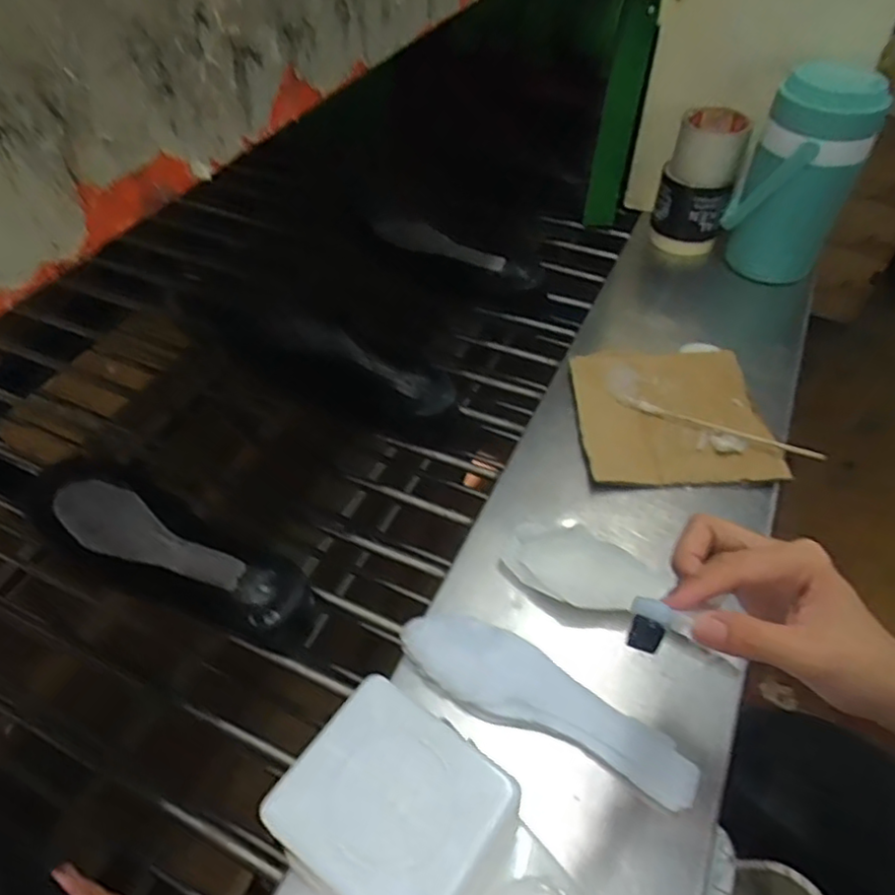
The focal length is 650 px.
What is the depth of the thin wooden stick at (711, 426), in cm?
63.8
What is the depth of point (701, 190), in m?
0.791
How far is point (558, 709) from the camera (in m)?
0.454
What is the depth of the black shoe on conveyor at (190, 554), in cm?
55.8
